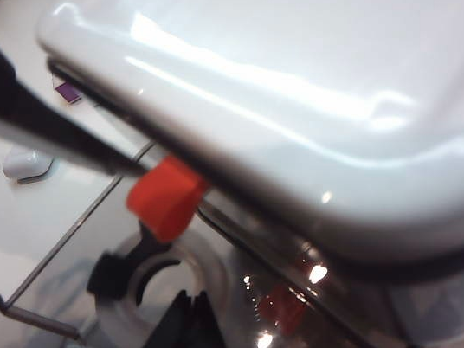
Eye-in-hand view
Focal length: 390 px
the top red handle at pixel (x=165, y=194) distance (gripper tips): 28 millimetres.
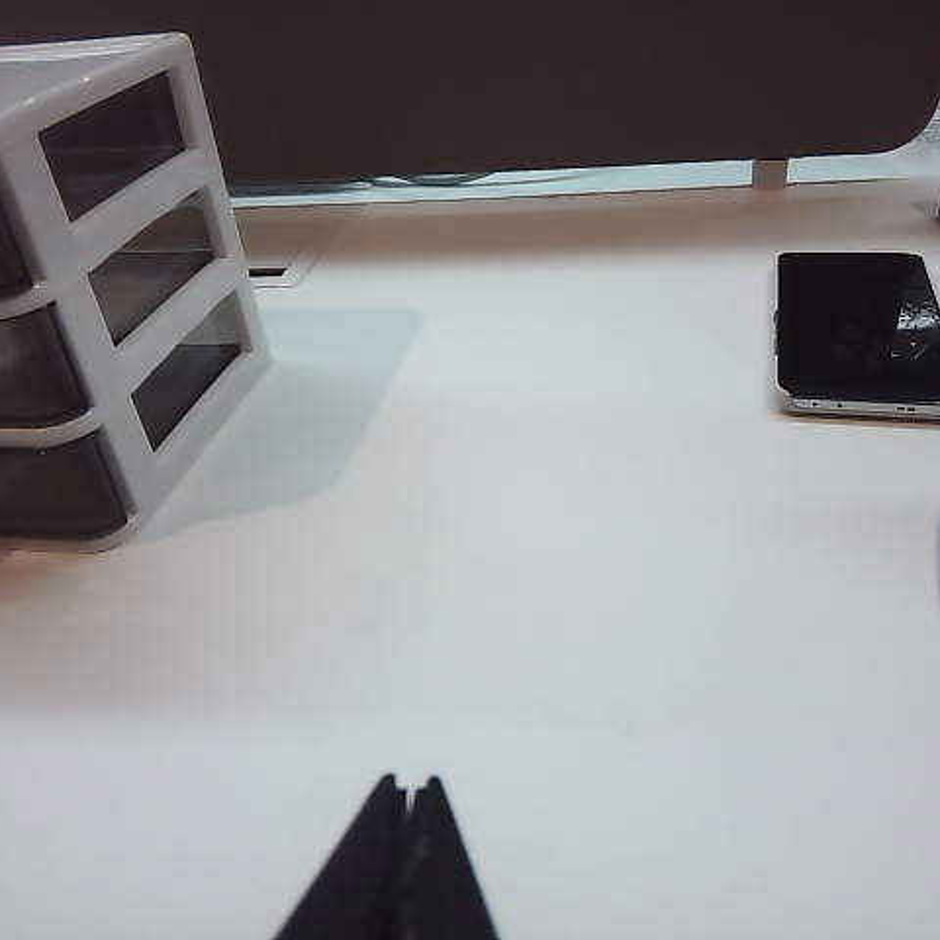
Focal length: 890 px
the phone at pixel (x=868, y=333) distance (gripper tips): 399 millimetres.
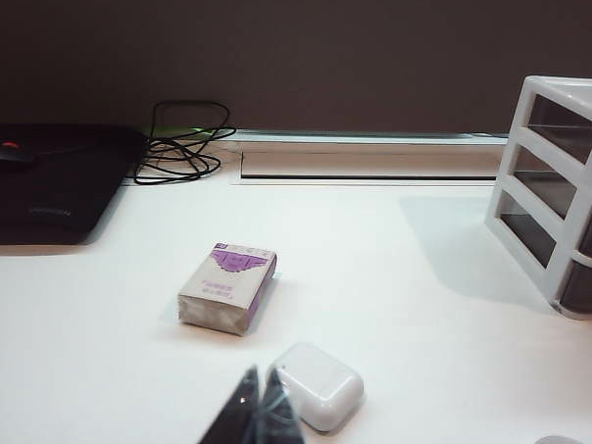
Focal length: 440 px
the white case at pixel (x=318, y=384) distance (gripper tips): 185 millimetres.
